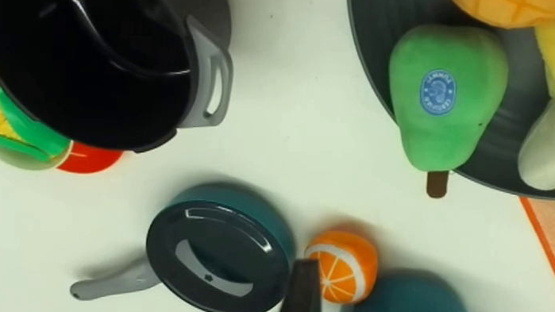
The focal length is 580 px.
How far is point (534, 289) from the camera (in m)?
0.449
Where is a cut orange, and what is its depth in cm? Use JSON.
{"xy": [342, 250], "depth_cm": 41.3}
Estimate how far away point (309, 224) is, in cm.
44.5
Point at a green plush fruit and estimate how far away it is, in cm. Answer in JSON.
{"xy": [448, 59], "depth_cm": 29.7}
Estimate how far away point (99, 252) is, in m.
0.495
